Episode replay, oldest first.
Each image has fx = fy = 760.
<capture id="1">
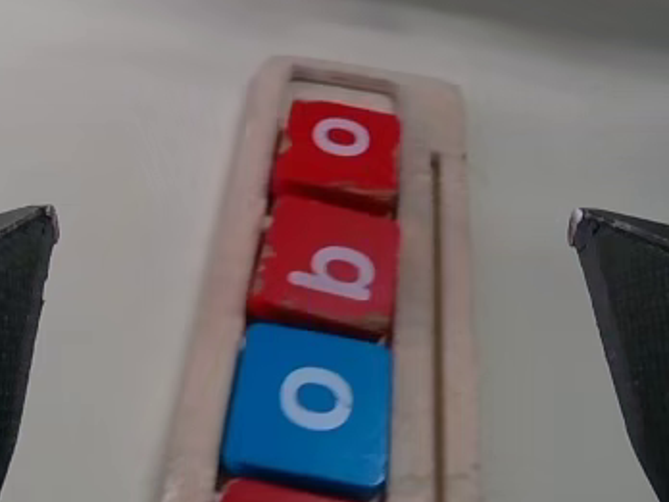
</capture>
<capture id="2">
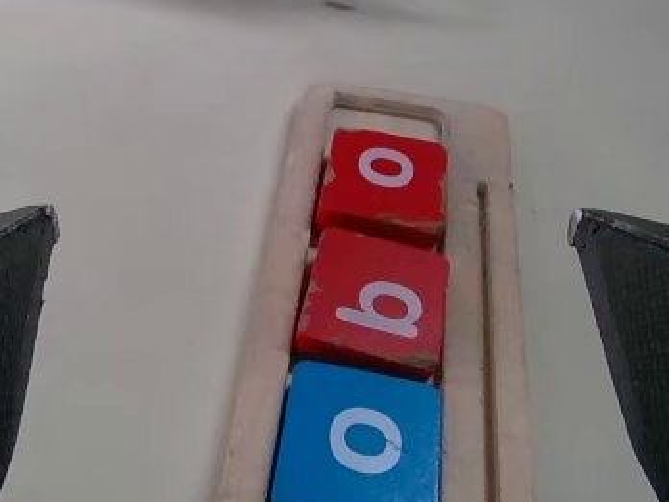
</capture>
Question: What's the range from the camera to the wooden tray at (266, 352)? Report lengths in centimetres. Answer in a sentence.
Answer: From the look of it, the wooden tray at (266, 352) is 16.6 centimeters from the camera.

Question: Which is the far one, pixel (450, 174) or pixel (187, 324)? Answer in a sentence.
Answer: Out of pixel (450, 174) and pixel (187, 324), the one further from the camera is pixel (450, 174).

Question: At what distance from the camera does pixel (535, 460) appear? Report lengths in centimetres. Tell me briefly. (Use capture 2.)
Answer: The z-distance from the camera to pixel (535, 460) is 16.5 centimeters.

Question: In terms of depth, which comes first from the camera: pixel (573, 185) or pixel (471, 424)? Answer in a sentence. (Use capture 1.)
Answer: Between pixel (471, 424) and pixel (573, 185), the nearer to the camera turns out to be pixel (471, 424).

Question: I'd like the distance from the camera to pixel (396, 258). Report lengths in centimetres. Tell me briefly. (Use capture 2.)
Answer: The distance from the camera to pixel (396, 258) is 18.0 centimeters.

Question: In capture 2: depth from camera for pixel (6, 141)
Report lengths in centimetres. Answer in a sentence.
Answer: The estimated depth of pixel (6, 141) from the camera is 19.4 centimeters.

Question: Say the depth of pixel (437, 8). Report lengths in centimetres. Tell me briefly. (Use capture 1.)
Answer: The z-distance from the camera to pixel (437, 8) is 25.7 centimeters.

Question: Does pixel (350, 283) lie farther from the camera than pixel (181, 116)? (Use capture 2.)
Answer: No.

